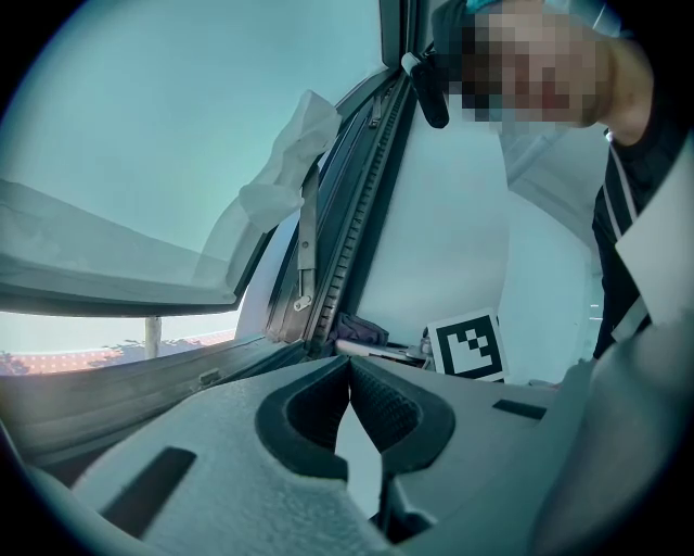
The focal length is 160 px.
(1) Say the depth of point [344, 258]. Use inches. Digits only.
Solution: 9.4
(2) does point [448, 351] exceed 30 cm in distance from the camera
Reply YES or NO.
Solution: NO
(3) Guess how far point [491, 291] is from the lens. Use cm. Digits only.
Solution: 23.2
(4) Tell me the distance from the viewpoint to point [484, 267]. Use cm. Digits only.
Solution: 24.2
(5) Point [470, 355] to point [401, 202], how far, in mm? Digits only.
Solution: 277
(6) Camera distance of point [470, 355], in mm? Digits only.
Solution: 109
